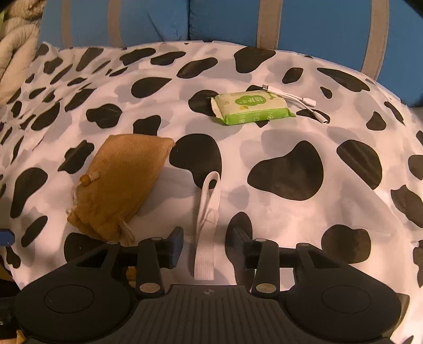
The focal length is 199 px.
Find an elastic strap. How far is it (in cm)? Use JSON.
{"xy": [207, 209], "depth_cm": 17.5}
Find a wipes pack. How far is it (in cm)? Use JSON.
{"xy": [251, 107], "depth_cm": 23.3}
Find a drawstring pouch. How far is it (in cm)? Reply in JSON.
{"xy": [119, 185], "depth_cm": 19.1}
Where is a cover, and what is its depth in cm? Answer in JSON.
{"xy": [290, 212], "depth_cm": 17.0}
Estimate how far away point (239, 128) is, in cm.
23.4
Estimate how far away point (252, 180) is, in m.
0.191
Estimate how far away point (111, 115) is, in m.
0.265
